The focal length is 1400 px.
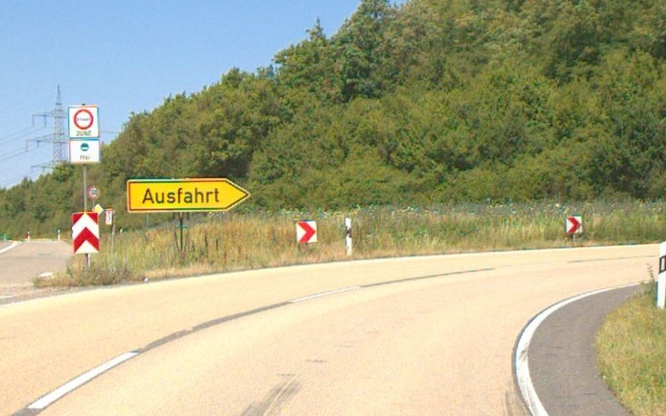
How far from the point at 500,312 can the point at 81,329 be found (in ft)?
21.3

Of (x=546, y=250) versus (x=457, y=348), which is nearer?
(x=457, y=348)

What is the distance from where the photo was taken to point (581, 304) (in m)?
21.7

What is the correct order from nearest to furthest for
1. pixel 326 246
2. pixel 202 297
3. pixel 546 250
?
pixel 202 297 → pixel 326 246 → pixel 546 250

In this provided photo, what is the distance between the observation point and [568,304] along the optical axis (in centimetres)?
2167

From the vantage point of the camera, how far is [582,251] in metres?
38.7

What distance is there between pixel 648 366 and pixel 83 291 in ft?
37.3

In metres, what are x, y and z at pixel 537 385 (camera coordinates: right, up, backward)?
(1.81, -1.50, -12.43)

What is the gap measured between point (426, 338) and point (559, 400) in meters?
4.82

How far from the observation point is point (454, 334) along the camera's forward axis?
16.8 meters

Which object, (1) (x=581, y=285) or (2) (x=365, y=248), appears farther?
(2) (x=365, y=248)

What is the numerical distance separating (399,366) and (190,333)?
3438mm

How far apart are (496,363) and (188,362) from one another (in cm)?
307

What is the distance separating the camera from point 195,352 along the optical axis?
1404 centimetres

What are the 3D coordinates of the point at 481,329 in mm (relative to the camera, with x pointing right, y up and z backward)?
(1836, -1436, -17370)

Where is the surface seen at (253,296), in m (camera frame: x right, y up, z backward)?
(-1.25, -1.32, -21.85)

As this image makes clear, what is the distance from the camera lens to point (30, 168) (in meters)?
26.8

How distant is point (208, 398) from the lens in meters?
11.0

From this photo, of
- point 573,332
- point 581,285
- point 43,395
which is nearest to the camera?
point 43,395

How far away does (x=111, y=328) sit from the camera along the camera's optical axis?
1641cm

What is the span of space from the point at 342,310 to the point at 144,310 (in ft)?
9.02

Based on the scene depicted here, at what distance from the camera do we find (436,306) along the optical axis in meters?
20.8

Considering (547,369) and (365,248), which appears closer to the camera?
(547,369)
